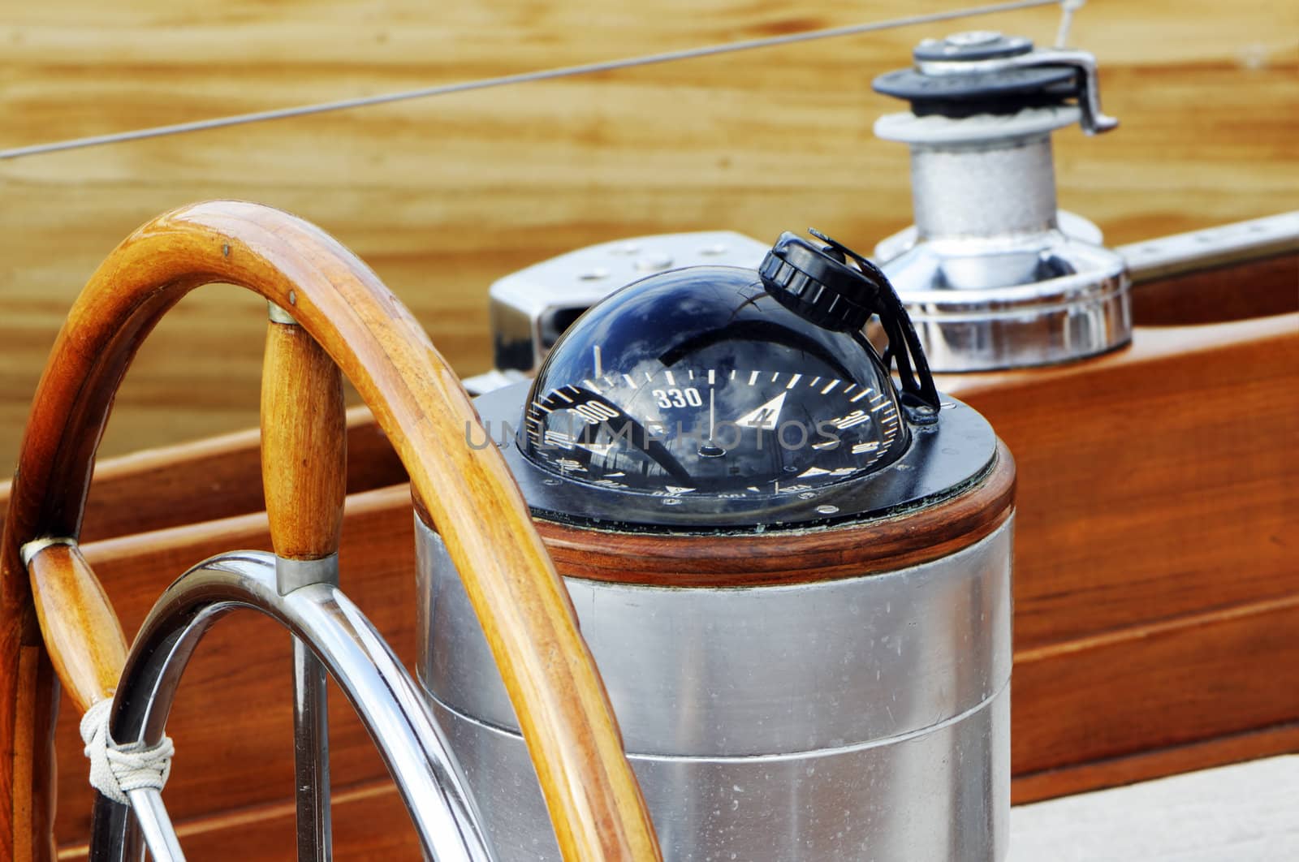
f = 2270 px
the white rope knot camera depth - 0.852 metres
depth order the teak trim ring at (786, 545) vs the chrome winch - farther - The chrome winch
estimated depth of the surface at (1050, 380) - 1.348 metres
depth diff the surface at (256, 703) - the surface at (935, 534) - 0.431 metres
range to the magnetic compass - 0.831 metres
